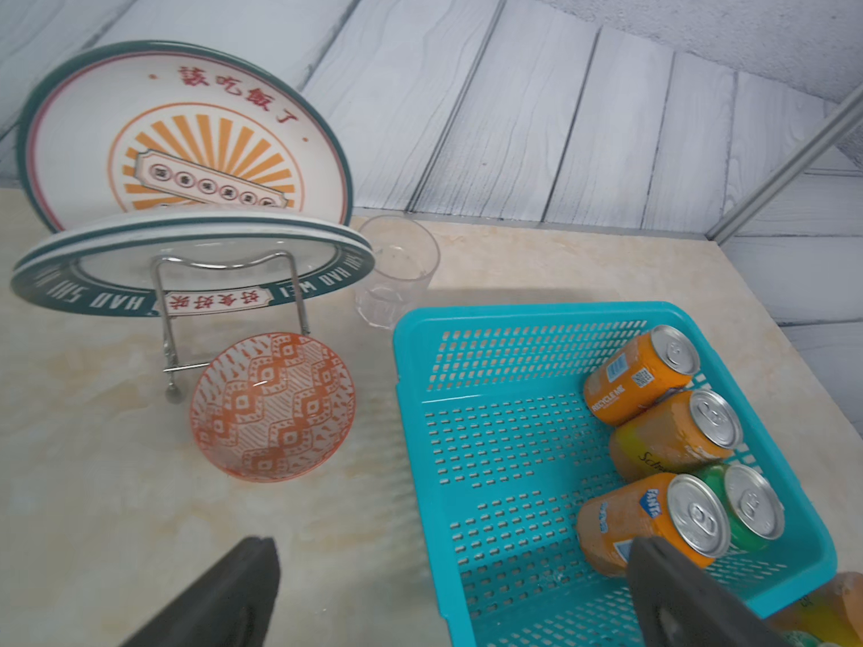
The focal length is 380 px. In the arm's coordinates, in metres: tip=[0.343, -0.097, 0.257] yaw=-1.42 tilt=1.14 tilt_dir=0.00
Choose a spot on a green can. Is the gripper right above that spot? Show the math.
Green can: pixel (752, 507)
Where the gripper would land: (342, 606)
Gap right in the image ≈ 0.299 m
Gap up in the image ≈ 0.058 m
Image right, in the arm's axes = (cos(yaw), sin(yaw)) = (cos(-1.42), sin(-1.42)) = (0.150, -0.989)
Image up, in the arm's axes = (-sin(yaw), cos(yaw)) = (0.989, 0.150)
Move = gap right × image right + gap up × image up = 0.299 × (0.150, -0.989) + 0.058 × (0.989, 0.150) = (0.102, -0.287) m
Goal = tip + move = (0.343, -0.097) + (0.102, -0.287) = (0.445, -0.384) m
Length of the move = √(0.102² + (-0.287)²) = 0.305 m
Lined up (within 0.02 m)? 0.305 ≥ 0.02, so no
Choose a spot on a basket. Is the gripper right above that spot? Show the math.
Basket: pixel (506, 439)
Where the gripper would land: (342, 606)
Gap right in the image ≈ 0.147 m
Gap up in the image ≈ 0.135 m
Image right, in the arm's axes = (cos(yaw), sin(yaw)) = (cos(-1.42), sin(-1.42)) = (0.150, -0.989)
Image up, in the arm's axes = (-sin(yaw), cos(yaw)) = (0.989, 0.150)
Move = gap right × image right + gap up × image up = 0.147 × (0.150, -0.989) + 0.135 × (0.989, 0.150) = (0.156, -0.125) m
Goal = tip + move = (0.343, -0.097) + (0.156, -0.125) = (0.499, -0.222) m
Length of the move = √(0.156² + (-0.125)²) = 0.200 m
Lined up (within 0.02 m)? 0.200 ≥ 0.02, so no
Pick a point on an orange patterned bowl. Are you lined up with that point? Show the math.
Orange patterned bowl: pixel (275, 399)
Where the gripper would land: (342, 606)
Gap right in the image ≈ -0.080 m
Gap up in the image ≈ 0.139 m
Image right, in the arm's axes = (cos(yaw), sin(yaw)) = (cos(-1.42), sin(-1.42)) = (0.150, -0.989)
Image up, in the arm's axes = (-sin(yaw), cos(yaw)) = (0.989, 0.150)
Move = gap right × image right + gap up × image up = -0.080 × (0.150, -0.989) + 0.139 × (0.989, 0.150) = (0.125, 0.100) m
Goal = tip + move = (0.343, -0.097) + (0.125, 0.100) = (0.468, 0.003) m
Length of the move = √(0.125² + 0.100²) = 0.160 m
Lined up (within 0.02 m)? 0.160 ≥ 0.02, so no
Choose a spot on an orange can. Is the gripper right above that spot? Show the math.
Orange can: pixel (654, 365)
Where the gripper would land: (342, 606)
Gap right in the image ≈ 0.254 m
Gap up in the image ≈ 0.175 m
Image right, in the arm's axes = (cos(yaw), sin(yaw)) = (cos(-1.42), sin(-1.42)) = (0.150, -0.989)
Image up, in the arm's axes = (-sin(yaw), cos(yaw)) = (0.989, 0.150)
Move = gap right × image right + gap up × image up = 0.254 × (0.150, -0.989) + 0.175 × (0.989, 0.150) = (0.211, -0.225) m
Goal = tip + move = (0.343, -0.097) + (0.211, -0.225) = (0.554, -0.322) m
Length of the move = √(0.211² + (-0.225)²) = 0.308 m
Lined up (within 0.02 m)? 0.308 ≥ 0.02, so no
